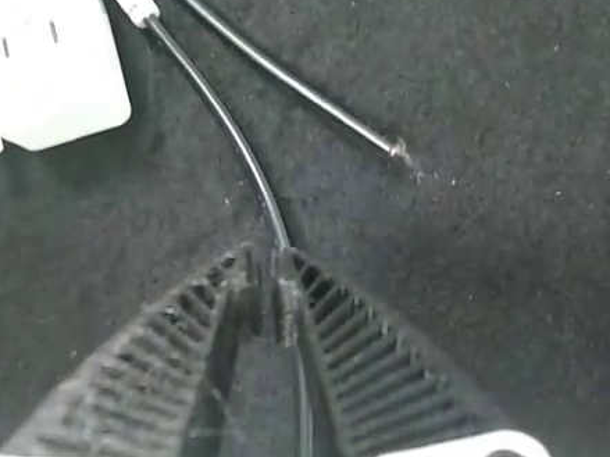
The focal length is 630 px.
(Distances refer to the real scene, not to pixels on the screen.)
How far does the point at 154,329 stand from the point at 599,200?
11.6cm

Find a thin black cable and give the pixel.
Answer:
[216,106]

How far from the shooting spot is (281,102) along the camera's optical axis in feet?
0.540

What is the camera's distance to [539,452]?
81mm

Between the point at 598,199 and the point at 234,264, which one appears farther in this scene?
the point at 598,199

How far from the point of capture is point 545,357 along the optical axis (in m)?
0.160

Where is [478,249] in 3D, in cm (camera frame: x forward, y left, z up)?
(16.1, -4.4, -0.5)

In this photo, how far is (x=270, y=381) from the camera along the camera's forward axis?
0.537 ft

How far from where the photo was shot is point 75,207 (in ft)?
0.548

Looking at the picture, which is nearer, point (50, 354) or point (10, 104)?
point (10, 104)

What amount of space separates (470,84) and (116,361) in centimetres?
11.2

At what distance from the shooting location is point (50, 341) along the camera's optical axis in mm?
167

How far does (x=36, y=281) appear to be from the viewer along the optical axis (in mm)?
167

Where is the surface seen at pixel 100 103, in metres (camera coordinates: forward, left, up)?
(0.151, 0.049, 0.030)

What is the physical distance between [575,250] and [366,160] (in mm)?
58

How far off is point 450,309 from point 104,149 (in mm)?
99

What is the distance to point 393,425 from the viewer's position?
0.088 meters
